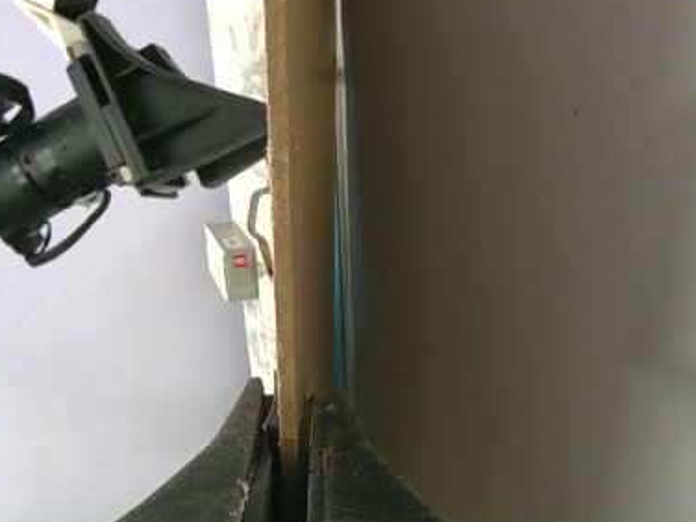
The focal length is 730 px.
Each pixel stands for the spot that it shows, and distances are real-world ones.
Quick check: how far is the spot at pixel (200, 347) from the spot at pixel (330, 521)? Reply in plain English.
Looks like 82.6 cm.

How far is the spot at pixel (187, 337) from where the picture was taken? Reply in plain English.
Looks like 87.3 cm.

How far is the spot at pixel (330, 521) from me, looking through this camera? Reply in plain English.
That's 7.6 cm.

